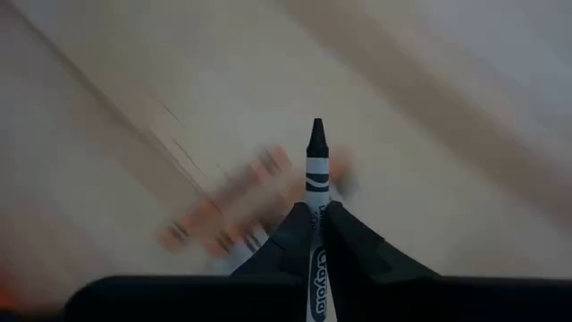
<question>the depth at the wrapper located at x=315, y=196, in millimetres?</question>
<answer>Somewhere near 99 mm.</answer>
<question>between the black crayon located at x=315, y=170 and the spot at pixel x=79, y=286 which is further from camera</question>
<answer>The farther one is the spot at pixel x=79, y=286.</answer>
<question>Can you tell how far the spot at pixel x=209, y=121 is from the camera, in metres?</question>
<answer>About 0.169 m.</answer>
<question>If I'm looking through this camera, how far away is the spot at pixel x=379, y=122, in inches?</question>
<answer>Approximately 6.4 in.</answer>
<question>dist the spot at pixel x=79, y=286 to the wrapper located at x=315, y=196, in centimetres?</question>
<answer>About 15.0 cm, straight-line.</answer>
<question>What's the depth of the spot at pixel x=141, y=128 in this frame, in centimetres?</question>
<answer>About 17.1 cm from the camera.</answer>
